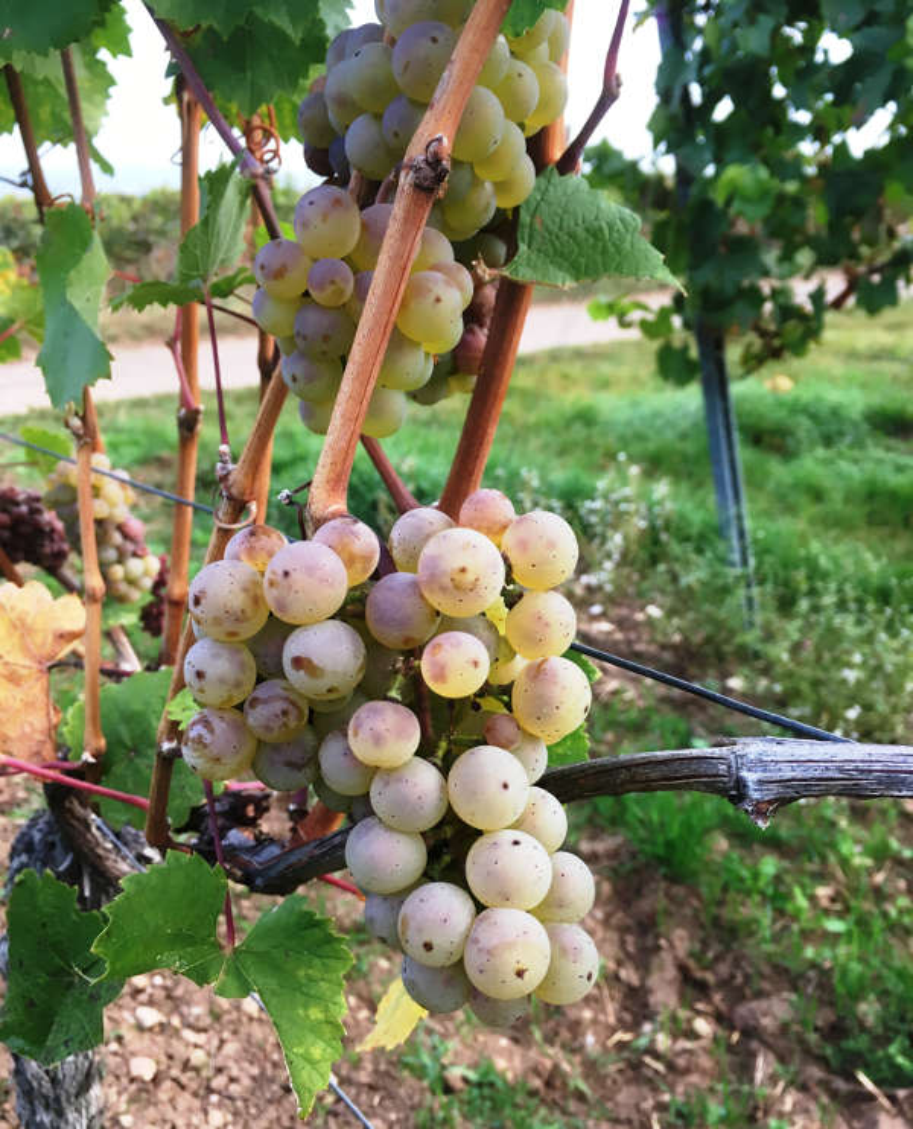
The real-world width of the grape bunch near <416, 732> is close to 71 mm.
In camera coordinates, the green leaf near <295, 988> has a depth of 330 mm.
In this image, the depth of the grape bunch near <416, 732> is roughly 279 mm.
